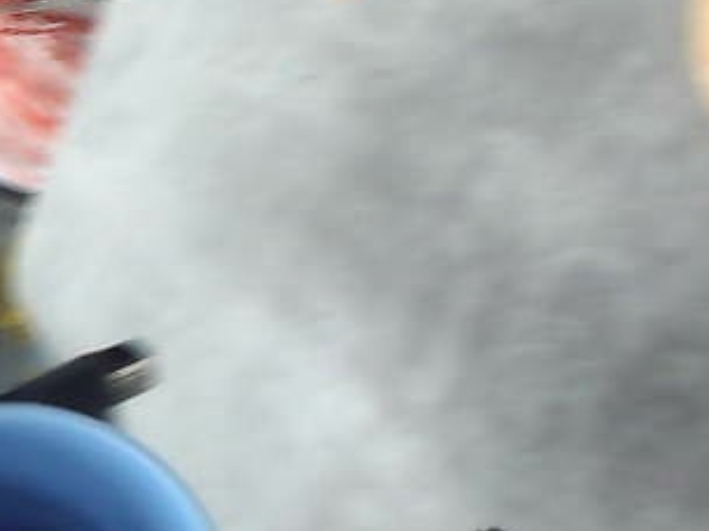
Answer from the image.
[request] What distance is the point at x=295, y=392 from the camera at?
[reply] Judging by eye, the point at x=295, y=392 is 504 mm from the camera.
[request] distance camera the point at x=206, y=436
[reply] In this image, the depth of the point at x=206, y=436 is roughly 561 mm.
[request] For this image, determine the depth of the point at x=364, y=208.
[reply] The point at x=364, y=208 lies at roughly 501 mm from the camera.
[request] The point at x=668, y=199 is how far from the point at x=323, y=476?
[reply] distance from the point at x=323, y=476 to the point at x=668, y=199 is roughly 199 mm
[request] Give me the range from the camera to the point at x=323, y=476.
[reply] Measured from the camera, the point at x=323, y=476 is 469 mm away.
